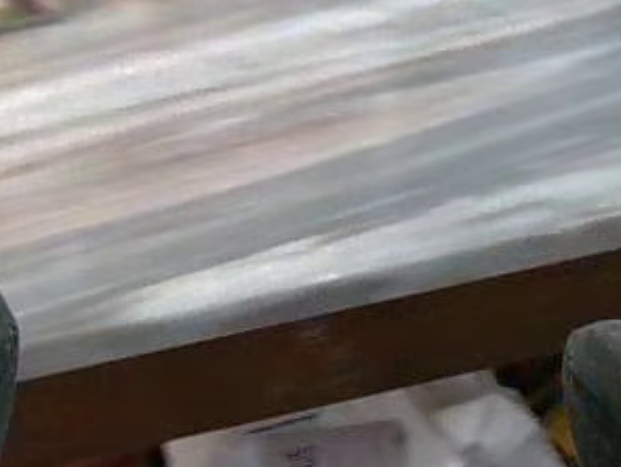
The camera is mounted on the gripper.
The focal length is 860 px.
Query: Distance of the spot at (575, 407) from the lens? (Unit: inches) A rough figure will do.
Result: roughly 4 in
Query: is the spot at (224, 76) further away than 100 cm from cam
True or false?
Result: false
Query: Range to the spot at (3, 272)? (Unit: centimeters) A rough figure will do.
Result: roughly 34 cm
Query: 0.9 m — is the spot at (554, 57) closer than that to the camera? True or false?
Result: true
